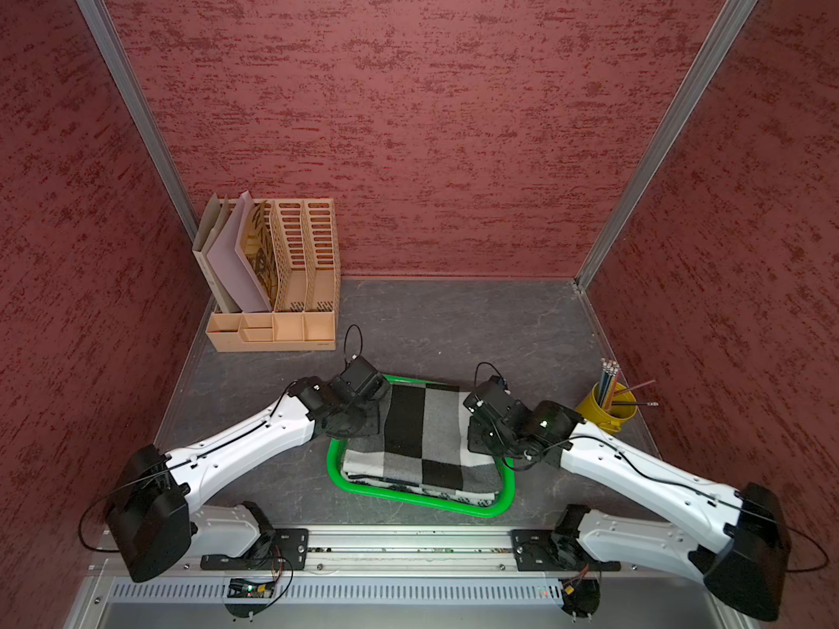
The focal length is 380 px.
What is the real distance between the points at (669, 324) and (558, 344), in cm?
25.6
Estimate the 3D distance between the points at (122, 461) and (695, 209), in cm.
135.5
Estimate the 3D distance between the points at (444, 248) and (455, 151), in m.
0.312
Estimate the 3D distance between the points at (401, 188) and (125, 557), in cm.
90.7
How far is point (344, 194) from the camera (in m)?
1.032
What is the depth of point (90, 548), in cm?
43.3
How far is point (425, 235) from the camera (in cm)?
114.7
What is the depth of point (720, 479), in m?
0.767
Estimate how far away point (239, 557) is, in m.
0.616
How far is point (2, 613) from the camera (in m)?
0.571
